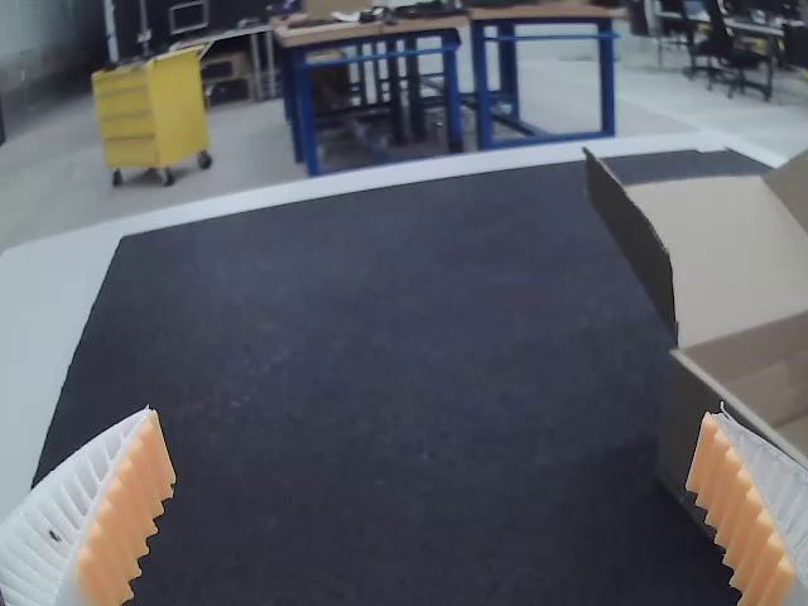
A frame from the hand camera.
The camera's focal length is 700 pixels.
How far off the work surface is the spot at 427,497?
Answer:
0 mm
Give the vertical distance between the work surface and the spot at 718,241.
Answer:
117 mm
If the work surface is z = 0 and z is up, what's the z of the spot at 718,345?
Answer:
83 mm
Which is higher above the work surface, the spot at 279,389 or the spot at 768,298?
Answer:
the spot at 768,298
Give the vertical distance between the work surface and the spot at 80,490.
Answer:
210 mm
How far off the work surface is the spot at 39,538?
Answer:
211 mm
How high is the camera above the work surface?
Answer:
276 mm
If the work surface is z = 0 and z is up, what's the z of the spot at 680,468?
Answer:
22 mm
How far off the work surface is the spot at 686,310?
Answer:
98 mm
